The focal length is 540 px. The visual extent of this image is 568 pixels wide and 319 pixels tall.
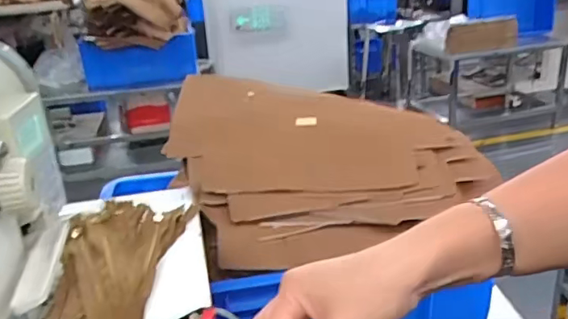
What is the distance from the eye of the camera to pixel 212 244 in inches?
25.80

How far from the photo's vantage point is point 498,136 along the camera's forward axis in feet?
8.012

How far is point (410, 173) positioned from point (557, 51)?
226.2 cm

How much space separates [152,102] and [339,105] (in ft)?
6.472

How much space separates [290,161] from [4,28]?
1926 millimetres

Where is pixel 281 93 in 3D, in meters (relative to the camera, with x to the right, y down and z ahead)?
(-0.003, -0.091, 0.743)

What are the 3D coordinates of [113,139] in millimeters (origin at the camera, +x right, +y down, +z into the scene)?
(-815, -94, 2629)

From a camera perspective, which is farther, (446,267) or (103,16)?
(103,16)

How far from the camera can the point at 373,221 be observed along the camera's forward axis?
0.652 metres

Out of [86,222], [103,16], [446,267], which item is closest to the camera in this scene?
[446,267]

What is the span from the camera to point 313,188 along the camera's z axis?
650mm

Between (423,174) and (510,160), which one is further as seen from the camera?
(510,160)

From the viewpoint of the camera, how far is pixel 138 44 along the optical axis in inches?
80.03

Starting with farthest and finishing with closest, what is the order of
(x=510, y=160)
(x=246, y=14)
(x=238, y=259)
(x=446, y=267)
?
(x=246, y=14), (x=510, y=160), (x=238, y=259), (x=446, y=267)

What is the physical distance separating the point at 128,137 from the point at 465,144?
7.134 feet

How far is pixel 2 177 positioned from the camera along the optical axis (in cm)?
37.9

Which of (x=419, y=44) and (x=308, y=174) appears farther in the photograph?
(x=419, y=44)

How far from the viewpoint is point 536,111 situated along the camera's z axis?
251.0 cm

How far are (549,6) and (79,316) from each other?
2755 millimetres

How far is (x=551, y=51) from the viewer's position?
2.531 metres

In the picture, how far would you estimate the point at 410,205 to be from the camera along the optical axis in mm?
649

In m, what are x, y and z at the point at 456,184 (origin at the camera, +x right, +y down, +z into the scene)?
(0.217, 0.031, 0.669)

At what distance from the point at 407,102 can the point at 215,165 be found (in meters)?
2.173
